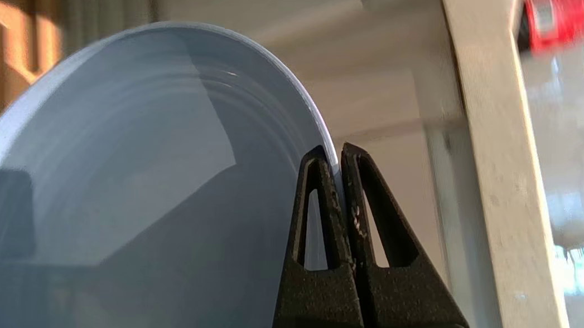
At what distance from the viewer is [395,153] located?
0.305 metres

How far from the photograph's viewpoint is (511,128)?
0.249m

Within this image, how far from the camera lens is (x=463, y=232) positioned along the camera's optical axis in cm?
26.5

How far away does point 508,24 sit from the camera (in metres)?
0.248

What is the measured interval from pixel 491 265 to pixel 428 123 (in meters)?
0.120

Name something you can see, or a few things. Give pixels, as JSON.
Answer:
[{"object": "light-blue plate", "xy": [141, 159]}]

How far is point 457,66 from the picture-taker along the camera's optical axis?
0.270 m

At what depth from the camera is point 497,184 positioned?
250 millimetres

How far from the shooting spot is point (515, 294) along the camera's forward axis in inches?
9.36

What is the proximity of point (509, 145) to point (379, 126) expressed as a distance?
4.08 inches

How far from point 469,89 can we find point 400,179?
0.289ft

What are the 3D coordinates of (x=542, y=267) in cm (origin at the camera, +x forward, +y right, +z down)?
(23.0, 17.0, 7.0)

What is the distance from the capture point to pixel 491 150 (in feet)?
0.834

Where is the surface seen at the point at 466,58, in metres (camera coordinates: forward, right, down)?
(0.264, 0.130, -0.079)

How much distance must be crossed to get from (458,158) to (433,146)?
0.023 m
